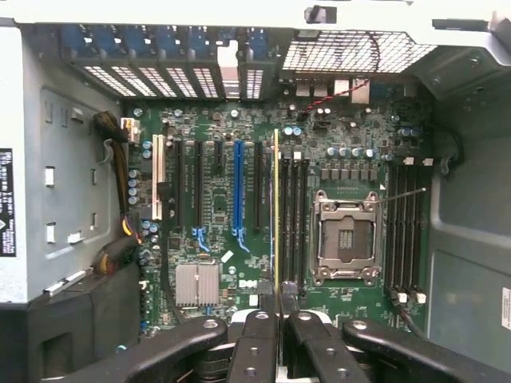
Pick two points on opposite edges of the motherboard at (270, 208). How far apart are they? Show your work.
True span ≈ 31.5 cm
Opposite edges: (137, 213), (428, 204)
Apparent span = sqrt((428 - 137)^2 + (213 - 204)^2) = 291 px
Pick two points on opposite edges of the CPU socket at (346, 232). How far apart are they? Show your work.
True span ≈ 8.4 cm
Opposite edges: (346, 200), (346, 278)
Apparent span = 278 - 200 = 78 px
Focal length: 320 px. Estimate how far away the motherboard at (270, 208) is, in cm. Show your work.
Distance = focal length * true span / apparent span = 320 * 31.5 / 291 = 34.6 cm
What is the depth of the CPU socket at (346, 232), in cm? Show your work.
Distance = focal length * true span / apparent span = 320 * 8.4 / 78 = 34.5 cm
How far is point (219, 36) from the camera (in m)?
0.216
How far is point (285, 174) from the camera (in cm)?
33.2
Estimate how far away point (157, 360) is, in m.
0.081
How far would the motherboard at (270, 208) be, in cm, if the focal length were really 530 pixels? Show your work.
Distance = focal length * true span / apparent span = 530 * 31.5 / 291 = 57.4 cm
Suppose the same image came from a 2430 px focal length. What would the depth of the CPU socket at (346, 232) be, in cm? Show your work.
Distance = focal length * true span / apparent span = 2430 * 8.4 / 78 = 261.7 cm
